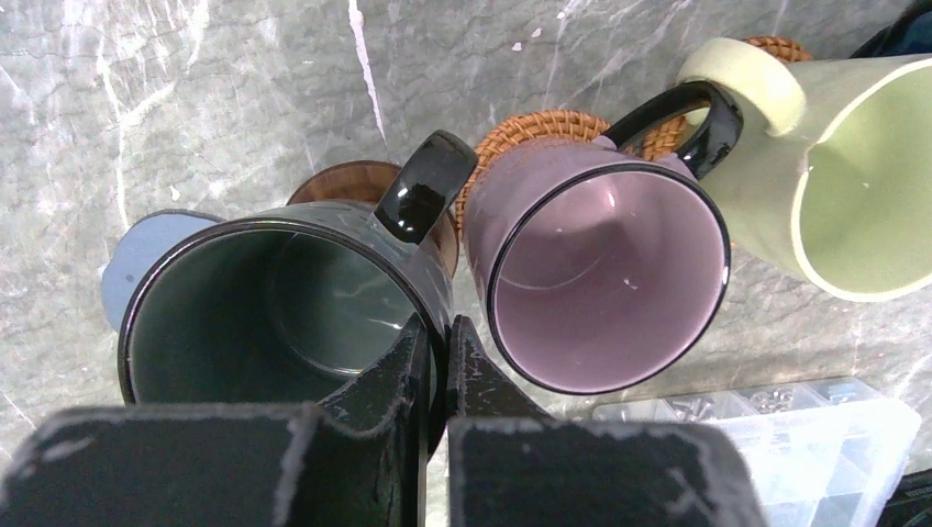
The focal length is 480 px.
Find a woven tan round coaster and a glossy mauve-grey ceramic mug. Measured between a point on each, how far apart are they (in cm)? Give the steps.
Woven tan round coaster: at (580, 126), depth ≈ 23.1 cm
Glossy mauve-grey ceramic mug: at (597, 235), depth ≈ 24.5 cm
Offset across the image ≈ 5.4 cm
Depth offset = 24.5 − 23.1 = 1.4 cm
Straight-line distance = √(offset across the image² + depth offset²) = √(5.4² + 1.4²) = 5.6 cm
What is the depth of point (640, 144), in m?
0.24
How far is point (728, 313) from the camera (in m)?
0.29
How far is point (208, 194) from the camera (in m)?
0.22
